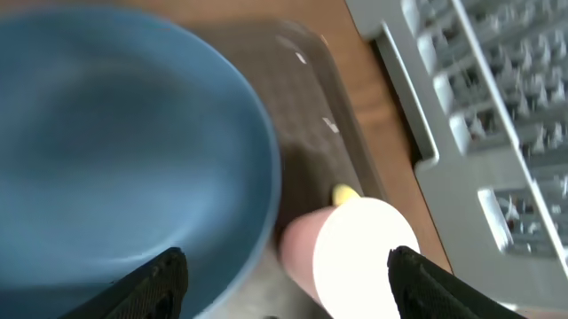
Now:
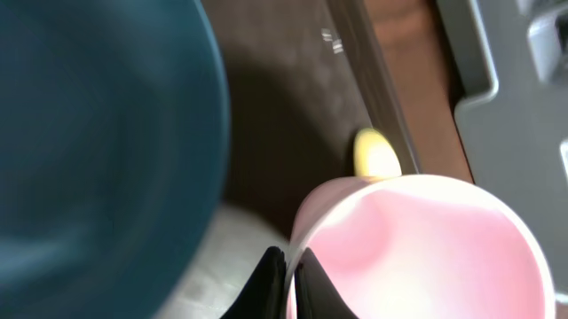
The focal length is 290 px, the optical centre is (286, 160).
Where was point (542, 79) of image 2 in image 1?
[462, 153]
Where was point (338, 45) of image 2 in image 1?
[335, 127]
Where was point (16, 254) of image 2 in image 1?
[142, 250]
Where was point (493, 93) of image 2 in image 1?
[436, 159]
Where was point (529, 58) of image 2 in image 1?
[453, 139]
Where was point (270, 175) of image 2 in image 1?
[290, 210]
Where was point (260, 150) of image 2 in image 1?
[285, 193]
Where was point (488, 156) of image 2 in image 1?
[439, 202]
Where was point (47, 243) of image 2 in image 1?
[158, 244]
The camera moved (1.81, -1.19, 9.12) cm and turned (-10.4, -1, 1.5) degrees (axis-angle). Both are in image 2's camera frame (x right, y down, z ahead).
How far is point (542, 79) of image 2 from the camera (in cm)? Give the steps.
Match in image 1: (462, 153)
Lens distortion: small
Without the rotation = (462, 153) rotated by (10.4, 1, -1.5) degrees = (472, 94)
Parallax in x = 472 − 542 = -70 px
Pixels from centre = 472 − 286 = 186 px
Depth = (focal length × move right − pixels from centre × move ahead) / parallax = (290 × 1.81 − 186 × 9.12) / (-70) = (524.9 − 1696.32) / (-70) = -1171.42 / (-70) = 16.7 cm
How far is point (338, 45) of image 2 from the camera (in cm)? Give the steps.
Match in image 1: (335, 127)
Lens distortion: small
Without the rotation = (335, 127) rotated by (10.4, 1, -1.5) degrees = (341, 70)
Parallax in y = 70 − 45 = 25 px
Pixels from centre = 70 − 160 = -90 px
Depth = (focal length × move down − pixels from centre × move ahead) / parallax = (290 × (-1.19) − (-90) × 9.12) / 25 = (-345.1 − (-820.8)) / 25 = 475.7 / 25 = 19.0 cm
